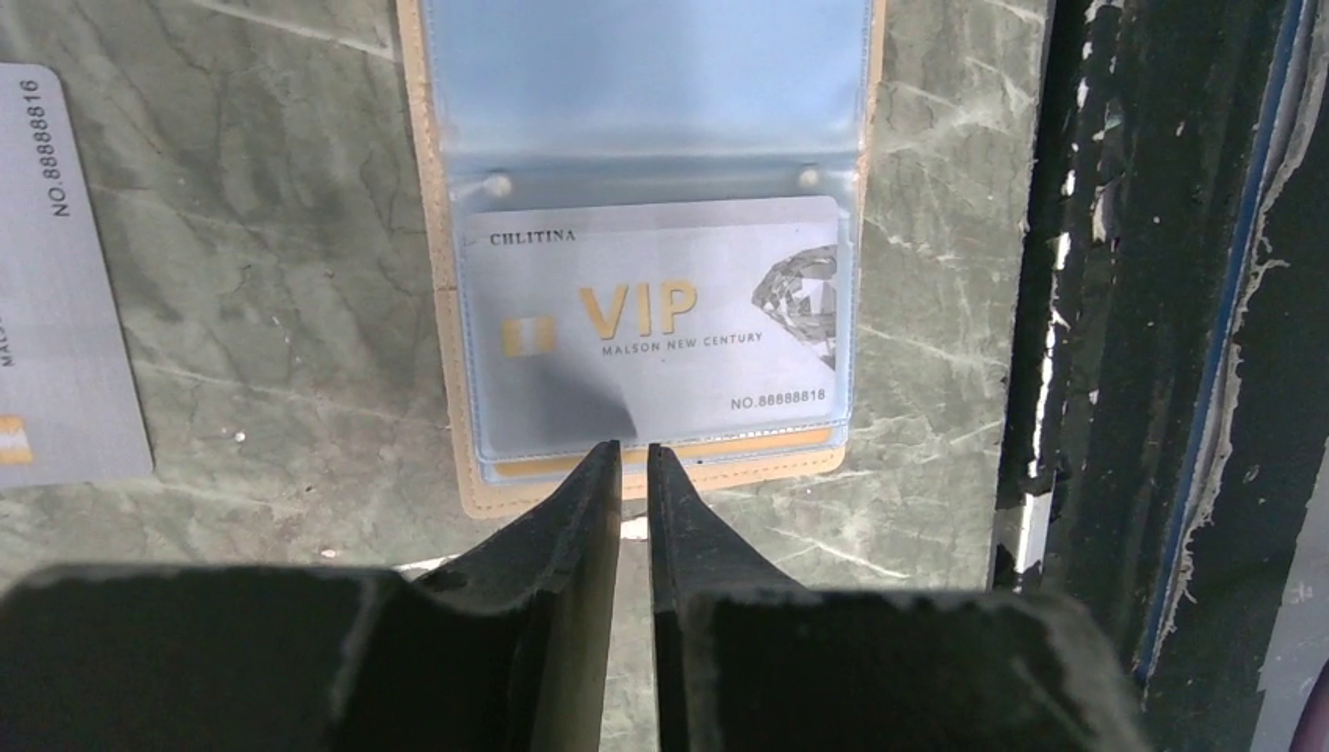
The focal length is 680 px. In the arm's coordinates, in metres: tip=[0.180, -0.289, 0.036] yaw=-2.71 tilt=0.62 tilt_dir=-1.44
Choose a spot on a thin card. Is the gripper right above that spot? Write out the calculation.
Thin card: at (652, 314)
Spot straight below the gripper: (625, 435)
Error right in the picture ≈ 0.006 m
Error up in the picture ≈ 0.030 m
Picture right, in the arm's axes = (cos(yaw), sin(yaw)) = (cos(-2.71), sin(-2.71)) = (-0.908, -0.418)
Picture up, in the arm's axes = (-sin(yaw), cos(yaw)) = (0.418, -0.908)
Move = error right * picture right + error up * picture up = 0.006 * (-0.908, -0.418) + 0.030 * (0.418, -0.908) = (0.007, -0.030) m
Target = tip + move = (0.180, -0.289) + (0.007, -0.030) = (0.187, -0.319) m
Distance to move = sqrt(0.007^2 + (-0.030)^2) = 0.031 m
Lined up (within 0.02 m)? 0.031 >= 0.02, so no
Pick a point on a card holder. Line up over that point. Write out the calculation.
Card holder: at (643, 129)
Spot straight below the gripper: (625, 435)
Error right in the picture ≈ 0.004 m
Error up in the picture ≈ 0.069 m
Picture right, in the arm's axes = (cos(yaw), sin(yaw)) = (cos(-2.71), sin(-2.71)) = (-0.908, -0.418)
Picture up, in the arm's axes = (-sin(yaw), cos(yaw)) = (0.418, -0.908)
Move = error right * picture right + error up * picture up = 0.004 * (-0.908, -0.418) + 0.069 * (0.418, -0.908) = (0.025, -0.064) m
Target = tip + move = (0.180, -0.289) + (0.025, -0.064) = (0.205, -0.353) m
Distance to move = sqrt(0.025^2 + (-0.064)^2) = 0.069 m
Lined up to begin with (within 0.02 m)? 0.069 >= 0.02, so no
